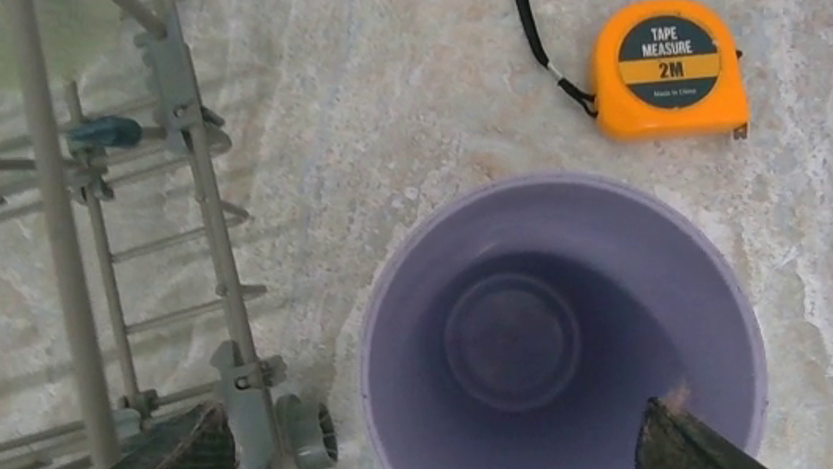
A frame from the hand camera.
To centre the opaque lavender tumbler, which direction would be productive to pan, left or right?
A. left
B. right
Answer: B
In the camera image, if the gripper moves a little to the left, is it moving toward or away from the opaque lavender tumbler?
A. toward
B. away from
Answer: B
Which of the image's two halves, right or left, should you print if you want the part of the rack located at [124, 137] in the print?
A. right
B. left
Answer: B
